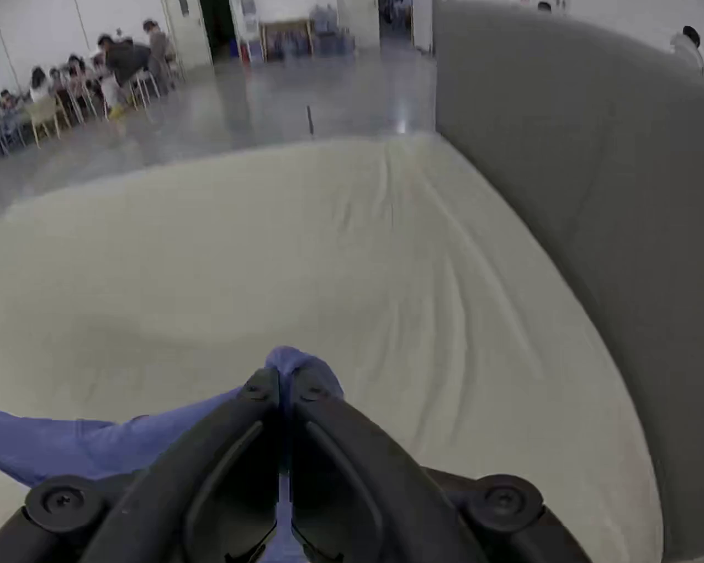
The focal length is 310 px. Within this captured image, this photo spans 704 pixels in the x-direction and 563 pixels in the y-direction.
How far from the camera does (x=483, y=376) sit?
503mm

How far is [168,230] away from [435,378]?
28.51 inches

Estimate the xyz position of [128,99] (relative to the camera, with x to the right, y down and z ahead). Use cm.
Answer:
(-313.8, -263.1, 319.8)

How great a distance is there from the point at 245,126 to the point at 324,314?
267.2 centimetres

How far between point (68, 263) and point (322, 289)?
73.0 centimetres

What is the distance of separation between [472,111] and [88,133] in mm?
4734

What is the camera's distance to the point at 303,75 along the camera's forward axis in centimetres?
392.9

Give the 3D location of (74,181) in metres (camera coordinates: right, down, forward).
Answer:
(-2.526, -0.880, 2.000)

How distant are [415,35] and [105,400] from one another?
7643 mm

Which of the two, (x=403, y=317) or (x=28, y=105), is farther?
(x=28, y=105)

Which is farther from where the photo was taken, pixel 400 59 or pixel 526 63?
pixel 400 59

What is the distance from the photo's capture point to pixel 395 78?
12.418 feet

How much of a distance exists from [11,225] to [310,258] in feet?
4.304

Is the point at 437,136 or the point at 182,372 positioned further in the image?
the point at 437,136

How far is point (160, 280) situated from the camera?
615 mm

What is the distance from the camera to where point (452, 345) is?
0.541m

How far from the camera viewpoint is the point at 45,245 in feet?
2.210

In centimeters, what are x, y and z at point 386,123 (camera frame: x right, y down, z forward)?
(35.8, -139.5, 259.3)

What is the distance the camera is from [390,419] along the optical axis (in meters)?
0.459

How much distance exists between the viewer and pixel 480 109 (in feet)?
2.621

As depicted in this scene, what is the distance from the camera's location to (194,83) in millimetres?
4087

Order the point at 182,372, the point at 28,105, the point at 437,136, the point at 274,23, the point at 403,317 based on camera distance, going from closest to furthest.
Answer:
1. the point at 182,372
2. the point at 403,317
3. the point at 437,136
4. the point at 28,105
5. the point at 274,23

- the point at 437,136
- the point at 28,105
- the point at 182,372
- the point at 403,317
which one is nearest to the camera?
the point at 182,372
